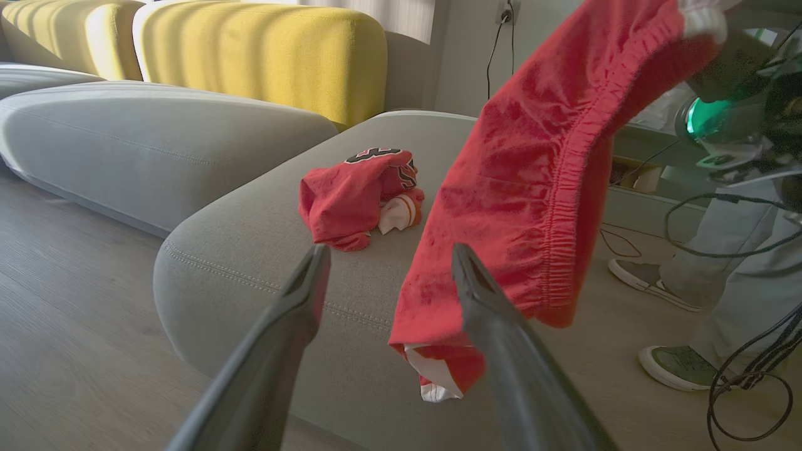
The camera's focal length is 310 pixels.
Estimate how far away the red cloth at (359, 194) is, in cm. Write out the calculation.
Actual span ≈ 9.9 cm
Edges: (347, 160), (372, 229)
Span in the image = √((372 − 347)² + (229 − 160)²) = 73 px
Depth = focal length × actual span ÷ span in the image = 310 × 9.9 ÷ 73 = 42.0 cm
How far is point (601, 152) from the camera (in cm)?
15.7
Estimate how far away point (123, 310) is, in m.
0.719
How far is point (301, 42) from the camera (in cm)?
105.5
